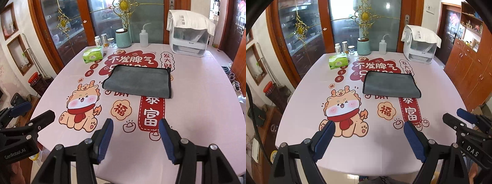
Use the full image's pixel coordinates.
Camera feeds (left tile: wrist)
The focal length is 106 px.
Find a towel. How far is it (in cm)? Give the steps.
Location: (139, 82)
Opposite edges: (105, 79), (171, 83)
Apparent size = √((171 − 105)² + (83 − 79)²) = 66 px
True size ≈ 30.2 cm
Depth = focal length × true size / apparent size = 106 × 30.2 / 66 = 48.5 cm
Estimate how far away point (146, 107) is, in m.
0.39
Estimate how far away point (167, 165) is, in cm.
25.2
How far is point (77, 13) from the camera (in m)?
0.67
